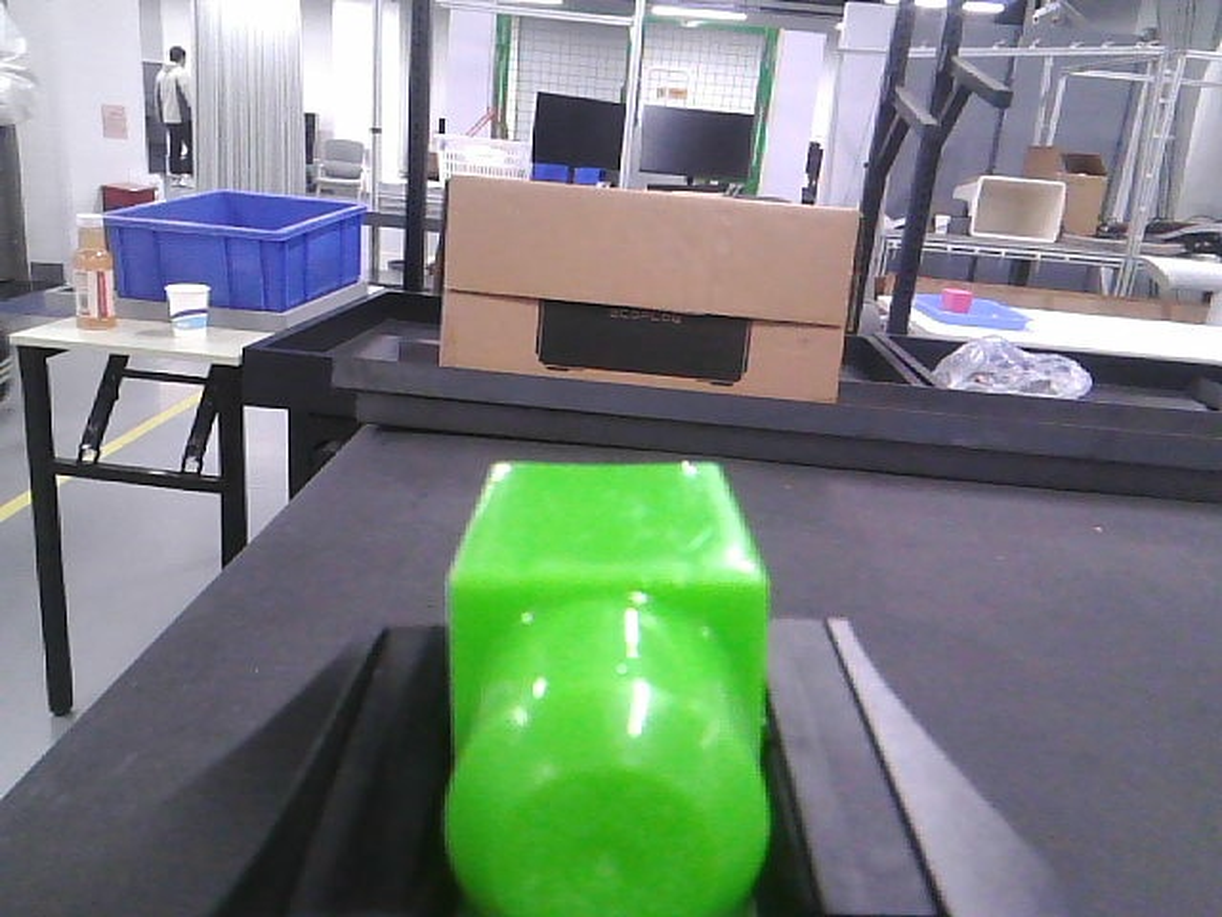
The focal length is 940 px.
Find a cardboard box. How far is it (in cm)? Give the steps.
Pixel: (652, 268)
Edge pixels: (442, 266), (847, 307)
Span in pixels = √((847 - 442)² + (307 - 266)²) = 407 px
Actual span ≈ 44.3 cm
Distance from the camera = focal length × actual span / span in pixels = 940 × 44.3 / 407 = 102.3 cm
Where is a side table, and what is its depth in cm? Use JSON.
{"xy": [113, 342], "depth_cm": 144.8}
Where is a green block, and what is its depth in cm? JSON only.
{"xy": [608, 574], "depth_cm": 9.0}
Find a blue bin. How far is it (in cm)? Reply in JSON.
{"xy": [230, 256], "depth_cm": 153.8}
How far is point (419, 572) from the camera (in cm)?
74.4
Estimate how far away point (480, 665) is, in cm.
8.9
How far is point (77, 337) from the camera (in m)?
1.47
